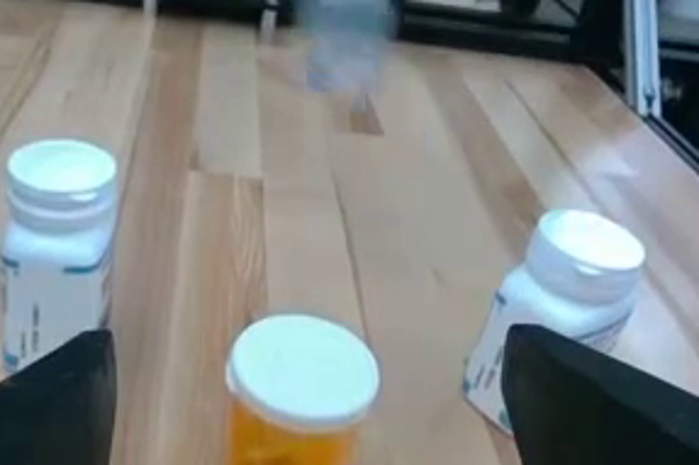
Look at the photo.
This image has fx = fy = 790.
Query: How far is the white cap seen at 303,363 from where the picture was taken, in inches?
Result: 9.2
Query: For a two-finger grasp, how wide is the white cap seen at 303,363, in inches?
Result: 1.7
Query: How far apart, point to point, are the white cap seen at 303,363 and the white bottle seen at 64,186, in inches?
Result: 4.0
Query: What's the distance from my viewpoint to the white bottle seen at 64,186, in inches?
Result: 10.6
